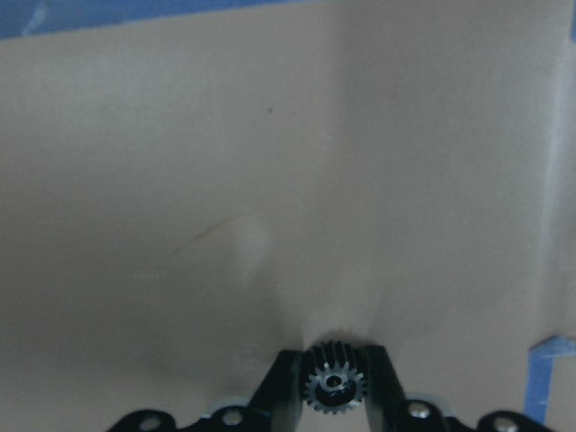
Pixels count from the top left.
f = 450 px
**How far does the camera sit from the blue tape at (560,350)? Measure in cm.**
around 16.5 cm

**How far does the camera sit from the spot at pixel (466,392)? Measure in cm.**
around 16.7 cm

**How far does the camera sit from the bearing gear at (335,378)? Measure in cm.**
around 14.2 cm

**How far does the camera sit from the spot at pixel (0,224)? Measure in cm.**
around 12.4 cm

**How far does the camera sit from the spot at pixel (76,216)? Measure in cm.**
around 12.5 cm

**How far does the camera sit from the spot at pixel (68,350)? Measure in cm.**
around 14.1 cm

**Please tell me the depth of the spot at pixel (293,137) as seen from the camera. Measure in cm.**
around 12.4 cm

